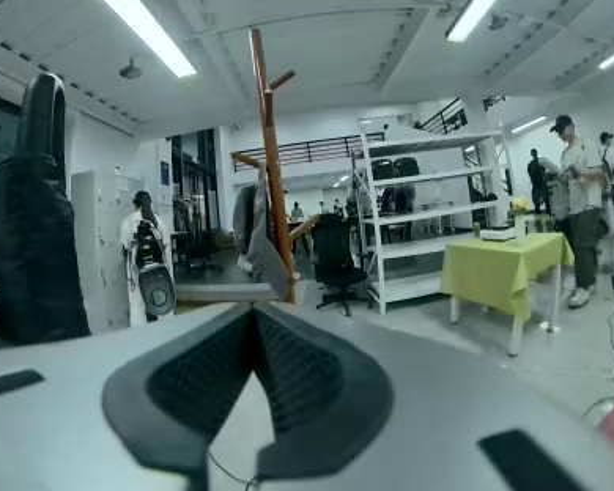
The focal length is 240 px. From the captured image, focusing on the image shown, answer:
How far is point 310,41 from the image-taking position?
1656mm

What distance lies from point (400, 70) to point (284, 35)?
133.1 centimetres

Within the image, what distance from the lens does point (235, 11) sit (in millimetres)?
1123

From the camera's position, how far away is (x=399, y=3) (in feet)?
3.897

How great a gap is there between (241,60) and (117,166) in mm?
2078

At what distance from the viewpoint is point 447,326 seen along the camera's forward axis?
1926 millimetres

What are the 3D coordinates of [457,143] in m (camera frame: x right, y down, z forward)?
(1.904, -1.125, 2.594)

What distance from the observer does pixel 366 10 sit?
132.8 cm

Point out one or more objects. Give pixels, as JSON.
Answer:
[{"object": "umbrella", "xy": [40, 227]}, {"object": "coat rack", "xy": [268, 164]}]

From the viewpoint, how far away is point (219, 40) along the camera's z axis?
1.372m

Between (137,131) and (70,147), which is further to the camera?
(137,131)

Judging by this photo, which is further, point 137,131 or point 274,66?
point 137,131

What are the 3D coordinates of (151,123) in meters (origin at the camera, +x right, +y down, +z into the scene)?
(-2.178, -1.667, 2.562)

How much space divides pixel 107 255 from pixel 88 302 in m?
0.509

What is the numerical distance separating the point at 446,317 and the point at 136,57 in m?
3.622

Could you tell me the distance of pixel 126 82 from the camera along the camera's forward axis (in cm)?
158.2

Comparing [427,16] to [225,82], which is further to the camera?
[225,82]

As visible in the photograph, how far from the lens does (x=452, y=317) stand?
1922mm
